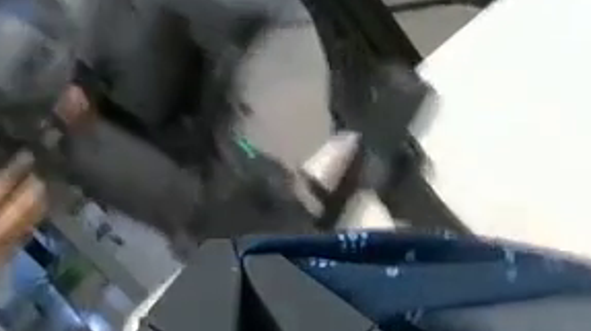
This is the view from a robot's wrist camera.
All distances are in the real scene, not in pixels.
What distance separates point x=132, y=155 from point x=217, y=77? 53 mm.
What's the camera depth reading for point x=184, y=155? 300 mm.
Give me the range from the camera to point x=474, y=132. 465 mm.
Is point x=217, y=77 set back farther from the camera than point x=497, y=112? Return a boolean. False
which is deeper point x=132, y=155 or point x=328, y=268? Point x=132, y=155.
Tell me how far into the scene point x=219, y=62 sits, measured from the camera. 280 mm.
